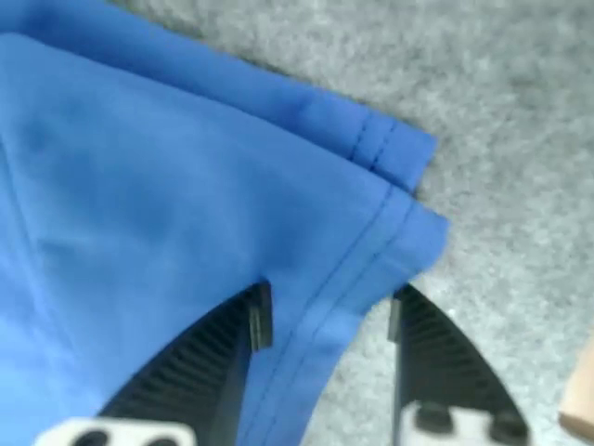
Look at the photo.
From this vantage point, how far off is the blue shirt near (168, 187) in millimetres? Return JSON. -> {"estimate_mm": 106}
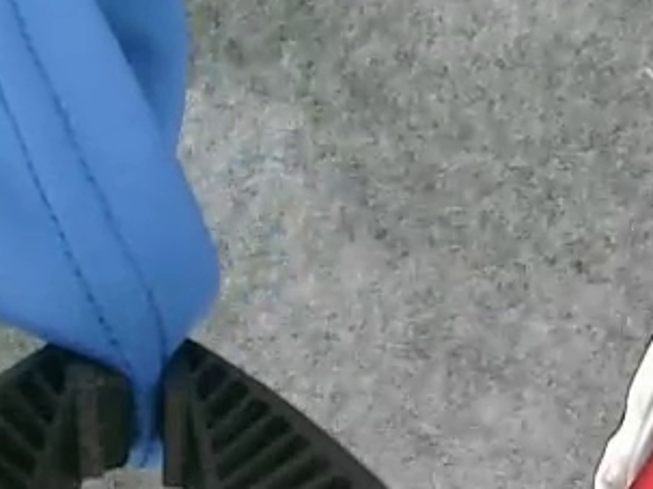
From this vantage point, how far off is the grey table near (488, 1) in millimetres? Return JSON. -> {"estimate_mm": 235}
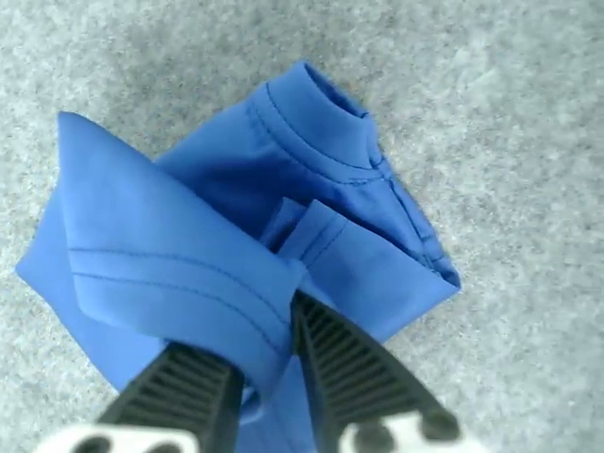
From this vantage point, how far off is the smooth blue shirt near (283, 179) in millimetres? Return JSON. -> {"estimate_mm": 166}
